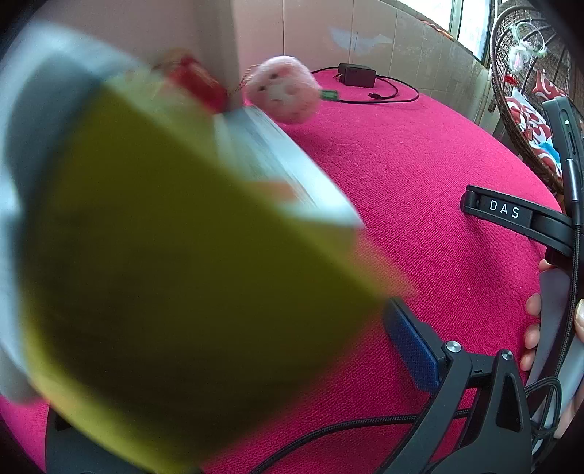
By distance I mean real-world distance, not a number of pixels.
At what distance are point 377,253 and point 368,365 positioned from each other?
0.219ft

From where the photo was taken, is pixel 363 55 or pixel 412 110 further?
pixel 363 55

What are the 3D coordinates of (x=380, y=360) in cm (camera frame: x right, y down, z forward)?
(4.6, 6.0, 9.4)

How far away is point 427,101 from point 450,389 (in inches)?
19.60

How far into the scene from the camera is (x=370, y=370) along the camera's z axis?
0.300ft

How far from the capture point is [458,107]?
988 mm

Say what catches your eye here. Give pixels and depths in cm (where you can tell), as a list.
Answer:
- magenta cloth (419,182): 17.4 cm
- pink plush ball (281,89)
- charger (357,74): 32.3 cm

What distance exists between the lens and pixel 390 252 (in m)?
0.131

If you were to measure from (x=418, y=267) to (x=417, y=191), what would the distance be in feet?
0.250

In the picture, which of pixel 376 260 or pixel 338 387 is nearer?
pixel 338 387

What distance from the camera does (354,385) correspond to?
87 millimetres

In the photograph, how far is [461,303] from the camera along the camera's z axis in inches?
4.17

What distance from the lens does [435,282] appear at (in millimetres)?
116

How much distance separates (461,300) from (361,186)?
4.44 inches

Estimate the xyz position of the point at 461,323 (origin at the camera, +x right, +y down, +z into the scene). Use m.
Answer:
(0.104, 0.051, 0.099)

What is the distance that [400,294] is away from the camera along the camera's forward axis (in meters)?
0.114

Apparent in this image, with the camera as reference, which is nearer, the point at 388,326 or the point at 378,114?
the point at 388,326

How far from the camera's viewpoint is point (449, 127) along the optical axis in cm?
26.5
